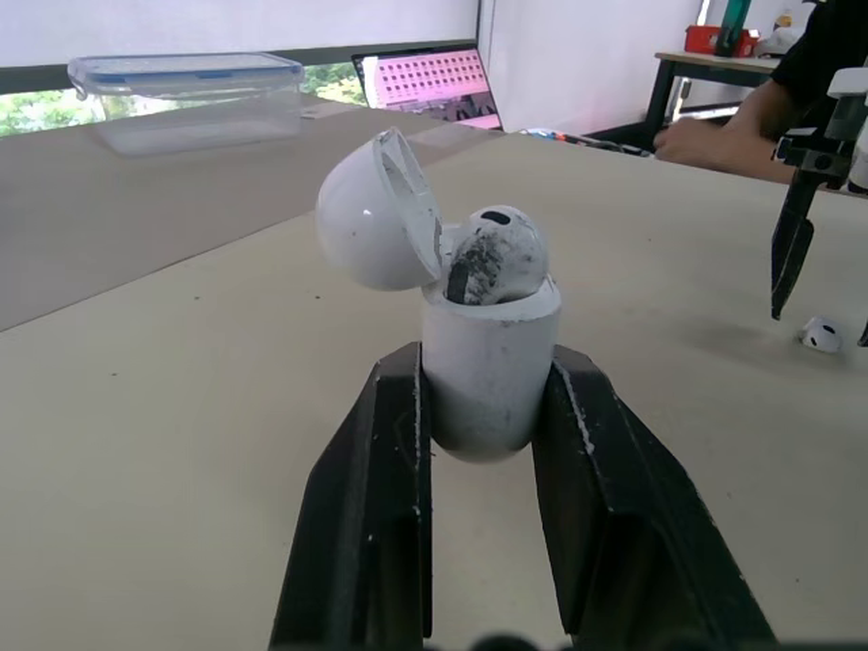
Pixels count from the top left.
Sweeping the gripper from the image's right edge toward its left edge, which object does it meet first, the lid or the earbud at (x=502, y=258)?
The earbud
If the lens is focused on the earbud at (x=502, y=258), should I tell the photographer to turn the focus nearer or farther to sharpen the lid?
Farther
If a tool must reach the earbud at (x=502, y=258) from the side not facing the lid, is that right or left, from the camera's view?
Right
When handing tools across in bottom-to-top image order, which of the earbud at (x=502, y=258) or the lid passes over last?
The lid
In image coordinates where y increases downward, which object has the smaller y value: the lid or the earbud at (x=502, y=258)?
The lid
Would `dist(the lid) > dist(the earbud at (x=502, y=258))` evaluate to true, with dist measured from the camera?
Yes
